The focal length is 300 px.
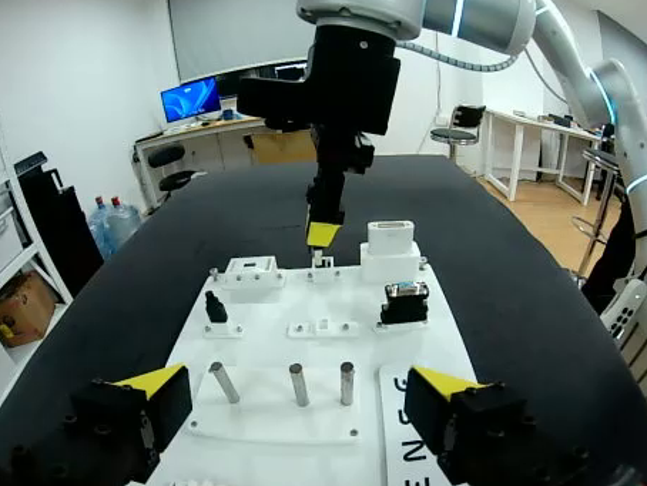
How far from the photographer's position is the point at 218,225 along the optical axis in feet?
1.575

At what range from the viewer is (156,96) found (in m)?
2.431

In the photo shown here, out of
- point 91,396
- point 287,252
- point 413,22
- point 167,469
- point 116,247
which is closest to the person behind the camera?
point 91,396

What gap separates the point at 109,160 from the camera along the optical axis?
6.296ft

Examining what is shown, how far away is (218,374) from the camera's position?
167 millimetres

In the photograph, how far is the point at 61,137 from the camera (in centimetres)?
140.1

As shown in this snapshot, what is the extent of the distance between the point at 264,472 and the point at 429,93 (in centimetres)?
305.8

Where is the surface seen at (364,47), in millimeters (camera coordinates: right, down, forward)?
(31, -136, 176)

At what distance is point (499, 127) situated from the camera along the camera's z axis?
2.317 m

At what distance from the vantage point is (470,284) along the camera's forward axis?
0.973ft

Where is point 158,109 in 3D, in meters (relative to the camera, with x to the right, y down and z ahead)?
(-1.634, -1.402, 2.510)

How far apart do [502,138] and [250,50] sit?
2.644m

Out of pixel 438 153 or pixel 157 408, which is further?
pixel 438 153

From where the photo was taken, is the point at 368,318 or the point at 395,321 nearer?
the point at 395,321

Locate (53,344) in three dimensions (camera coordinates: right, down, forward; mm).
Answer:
(-327, 120, 239)

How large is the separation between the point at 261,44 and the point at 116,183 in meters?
1.979

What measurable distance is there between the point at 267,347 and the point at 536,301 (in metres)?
0.279

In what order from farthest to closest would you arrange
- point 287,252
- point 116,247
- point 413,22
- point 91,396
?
point 116,247, point 287,252, point 413,22, point 91,396

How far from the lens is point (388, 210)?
0.474 metres

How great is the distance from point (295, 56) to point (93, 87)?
194.4 centimetres

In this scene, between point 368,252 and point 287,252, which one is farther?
point 287,252

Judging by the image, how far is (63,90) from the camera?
4.349 ft

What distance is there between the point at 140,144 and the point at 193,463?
2.803 metres
